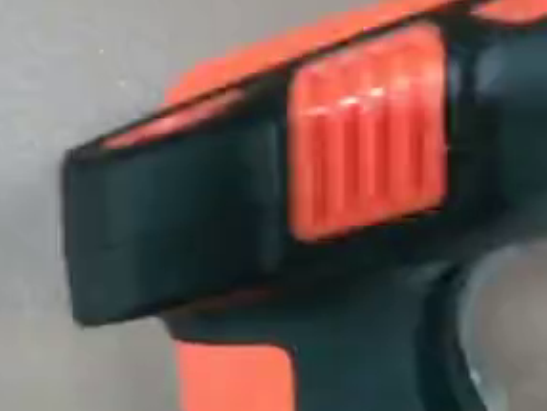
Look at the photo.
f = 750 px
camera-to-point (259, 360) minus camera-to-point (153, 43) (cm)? -4.7
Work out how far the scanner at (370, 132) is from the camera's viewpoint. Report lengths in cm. 9.5
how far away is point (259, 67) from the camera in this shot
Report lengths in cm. 11.1
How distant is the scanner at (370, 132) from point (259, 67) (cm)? 2.4
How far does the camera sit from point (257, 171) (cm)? 10.0
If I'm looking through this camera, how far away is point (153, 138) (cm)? 10.5
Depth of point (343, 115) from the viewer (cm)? 9.5
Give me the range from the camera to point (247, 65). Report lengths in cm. 11.3
